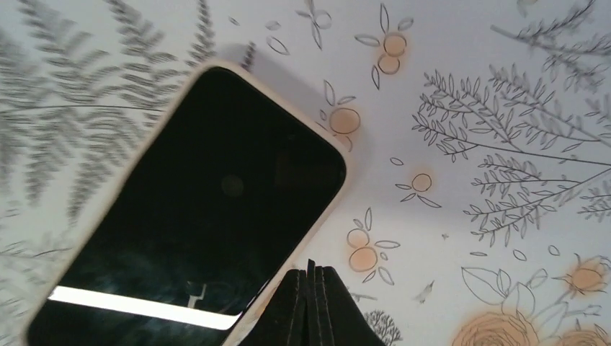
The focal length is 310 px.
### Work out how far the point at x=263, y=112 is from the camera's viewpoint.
I'd estimate 119 millimeters.

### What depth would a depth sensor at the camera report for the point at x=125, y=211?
Close to 123 millimeters.

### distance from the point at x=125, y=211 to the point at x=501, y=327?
Just about 175 millimeters.

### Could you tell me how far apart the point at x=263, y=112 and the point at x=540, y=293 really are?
Straight line: 149 millimeters.

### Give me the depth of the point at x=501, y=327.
I'd say 143 millimeters.

